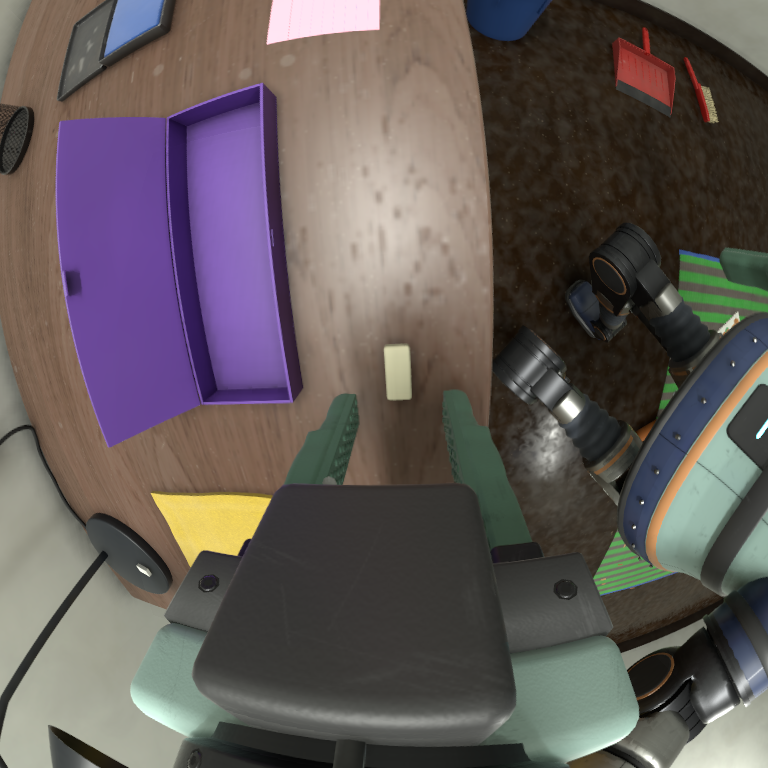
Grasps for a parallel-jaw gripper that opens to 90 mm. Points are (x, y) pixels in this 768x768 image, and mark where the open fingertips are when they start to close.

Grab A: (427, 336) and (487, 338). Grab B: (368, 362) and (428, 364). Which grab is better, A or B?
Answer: B

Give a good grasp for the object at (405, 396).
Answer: [[368, 372], [428, 368]]

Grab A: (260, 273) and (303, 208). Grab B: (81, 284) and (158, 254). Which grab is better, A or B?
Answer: B

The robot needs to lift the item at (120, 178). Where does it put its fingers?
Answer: [[245, 247], [319, 234]]

